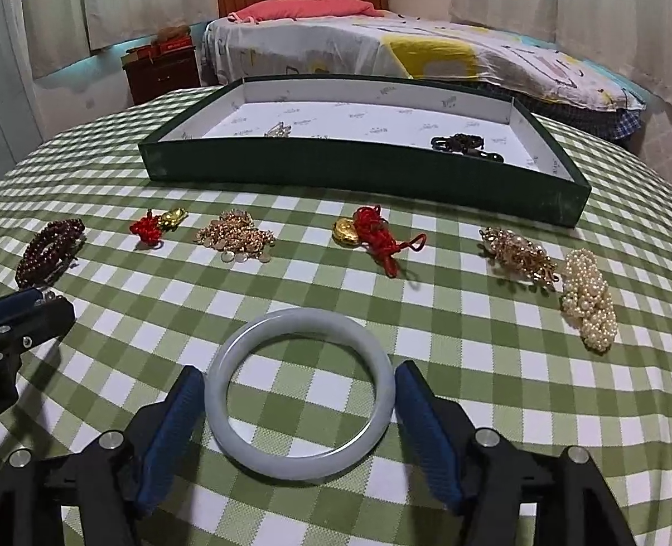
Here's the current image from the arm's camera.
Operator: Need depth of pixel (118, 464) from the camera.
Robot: The camera is 0.058 m from pixel (118, 464).
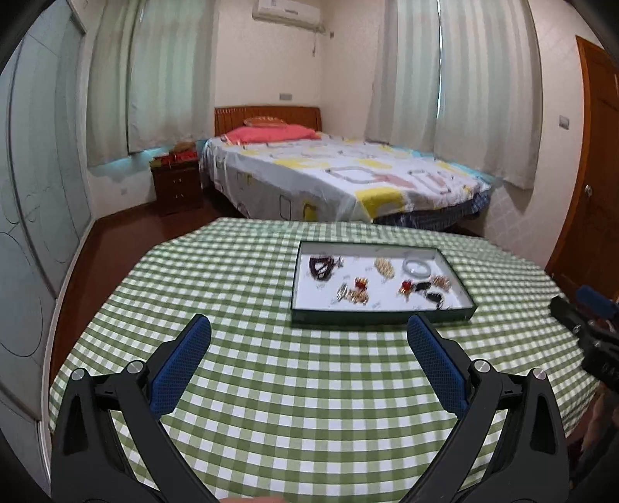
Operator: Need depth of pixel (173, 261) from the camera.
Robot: The camera is 0.490 m from pixel (173, 261).
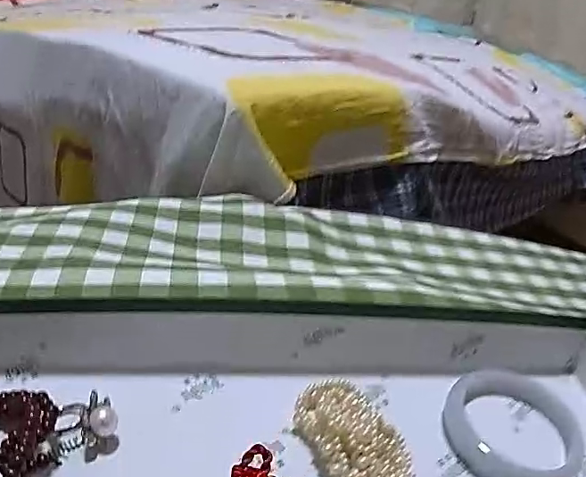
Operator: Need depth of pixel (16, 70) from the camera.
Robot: The camera is 0.626 m from pixel (16, 70).
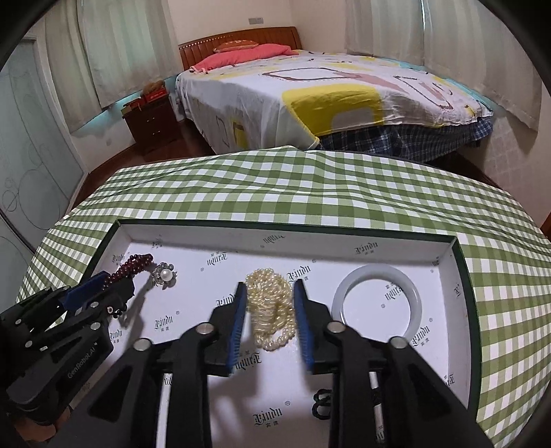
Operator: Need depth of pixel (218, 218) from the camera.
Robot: The camera is 0.208 m from pixel (218, 218).
